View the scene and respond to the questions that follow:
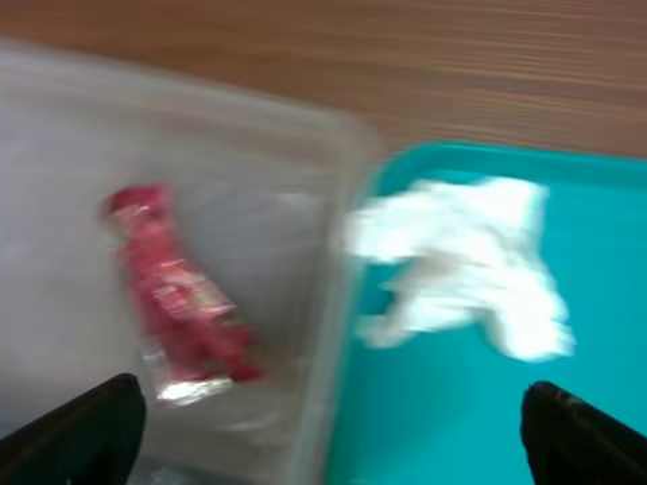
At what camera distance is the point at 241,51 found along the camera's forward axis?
0.961 ft

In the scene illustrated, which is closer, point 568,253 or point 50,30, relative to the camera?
point 568,253

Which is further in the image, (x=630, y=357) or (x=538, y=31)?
(x=538, y=31)

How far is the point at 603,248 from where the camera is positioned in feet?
0.847

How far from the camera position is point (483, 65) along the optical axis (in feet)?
0.913

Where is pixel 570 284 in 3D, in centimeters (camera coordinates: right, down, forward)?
(14.9, 2.5, 25.7)

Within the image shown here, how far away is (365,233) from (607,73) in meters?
0.188

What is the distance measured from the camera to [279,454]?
26.3 cm

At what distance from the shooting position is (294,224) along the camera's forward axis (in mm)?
274

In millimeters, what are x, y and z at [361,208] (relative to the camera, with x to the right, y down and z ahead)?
(23, -20, 258)

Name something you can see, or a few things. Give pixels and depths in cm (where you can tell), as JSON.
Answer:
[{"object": "red-and-silver wrapper", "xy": [181, 302], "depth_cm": 26.6}, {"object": "clear bin", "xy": [23, 201]}, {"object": "crumpled white tissue", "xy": [468, 270], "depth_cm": 23.9}]

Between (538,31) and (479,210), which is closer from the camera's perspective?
(479,210)

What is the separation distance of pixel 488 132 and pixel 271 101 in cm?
14.1

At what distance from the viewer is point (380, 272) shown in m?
0.262

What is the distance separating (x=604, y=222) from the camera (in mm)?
259

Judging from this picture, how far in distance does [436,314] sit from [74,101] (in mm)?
270

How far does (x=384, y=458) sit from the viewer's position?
0.850 ft

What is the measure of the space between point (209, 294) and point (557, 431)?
224 millimetres
